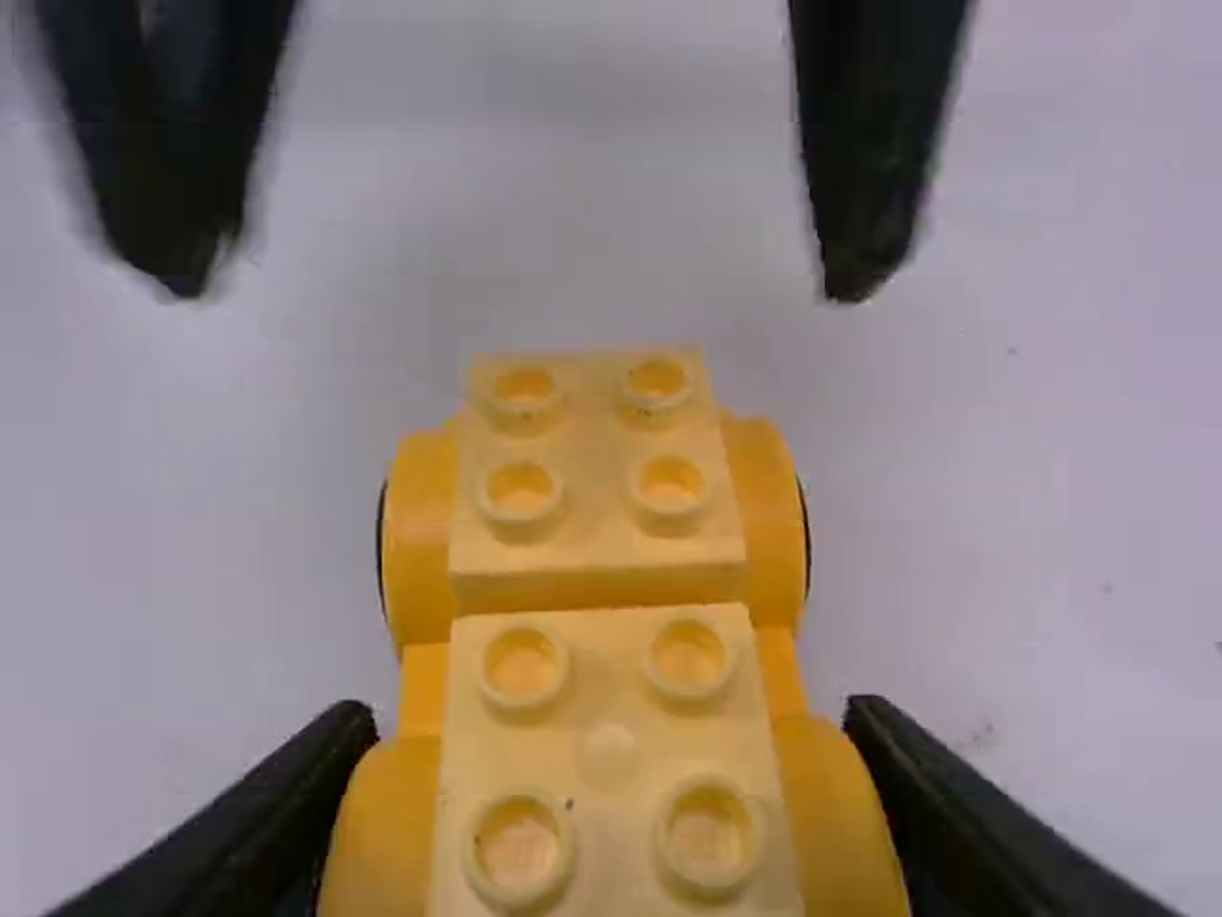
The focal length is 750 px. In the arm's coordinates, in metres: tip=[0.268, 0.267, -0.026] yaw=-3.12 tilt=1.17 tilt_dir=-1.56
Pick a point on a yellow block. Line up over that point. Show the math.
Yellow block: pixel (613, 778)
Going straight down, the gripper lands at: (618, 742)
Gap right in the picture ≈ -0.001 m
Gap up in the picture ≈ -0.014 m
Picture right, in the arm's axes = (cos(yaw), sin(yaw)) = (cos(-3.12), sin(-3.12)) = (-1.000, -0.022)
Picture up, in the arm's axes = (-sin(yaw), cos(yaw)) = (0.022, -1.000)
Move = gap right * picture right + gap up * picture up = -0.001 * (-1.000, -0.022) + (-0.014) * (0.022, -1.000) = (0.001, 0.014) m
Goal = tip + move = (0.268, 0.267) + (0.001, 0.014) = (0.269, 0.281) m
Length of the move = sqrt(0.001^2 + 0.014^2) = 0.014 m
Lined up before moving (within 0.02 m)? 0.014 < 0.02, so yes
